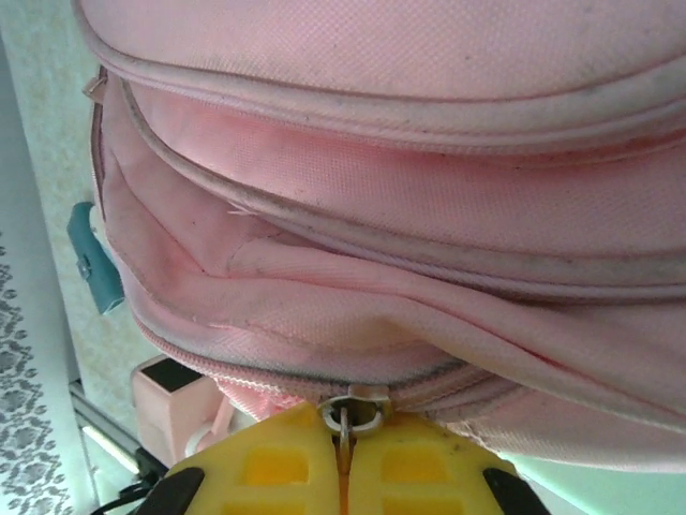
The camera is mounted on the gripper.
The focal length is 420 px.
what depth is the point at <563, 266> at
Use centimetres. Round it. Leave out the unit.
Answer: 9
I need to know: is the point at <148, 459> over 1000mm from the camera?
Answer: no
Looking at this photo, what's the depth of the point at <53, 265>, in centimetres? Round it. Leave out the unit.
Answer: 60
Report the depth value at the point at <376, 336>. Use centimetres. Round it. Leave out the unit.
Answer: 9
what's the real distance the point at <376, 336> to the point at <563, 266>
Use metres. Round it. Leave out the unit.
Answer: 0.04
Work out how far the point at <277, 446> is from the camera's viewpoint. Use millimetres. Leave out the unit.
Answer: 71
